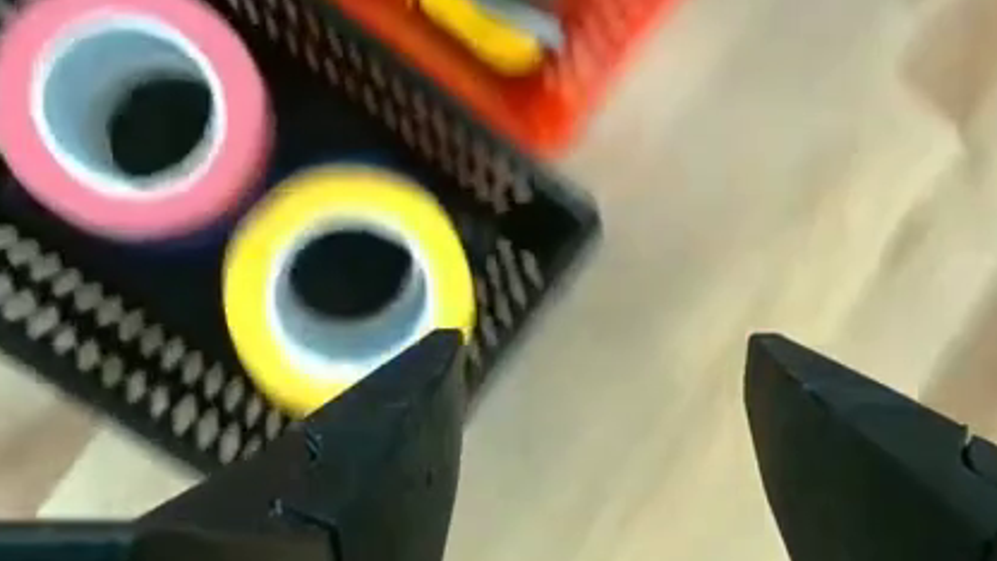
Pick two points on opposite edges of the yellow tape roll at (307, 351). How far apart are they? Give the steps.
Actual size ≈ 5.9 cm
Opposite edges: (231, 328), (452, 223)
Apparent size = √((452 - 231)² + (328 - 223)²) = 245 px
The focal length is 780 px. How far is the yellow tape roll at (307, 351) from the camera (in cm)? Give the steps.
Distance from the camera = focal length · actual size / apparent size = 780 · 5.9 / 245 = 18.8 cm
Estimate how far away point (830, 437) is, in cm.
8.1
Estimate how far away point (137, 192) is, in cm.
18.3
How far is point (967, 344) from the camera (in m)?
0.29
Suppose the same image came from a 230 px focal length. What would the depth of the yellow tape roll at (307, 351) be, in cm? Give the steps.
Distance from the camera = focal length · actual size / apparent size = 230 · 5.9 / 245 = 5.5 cm
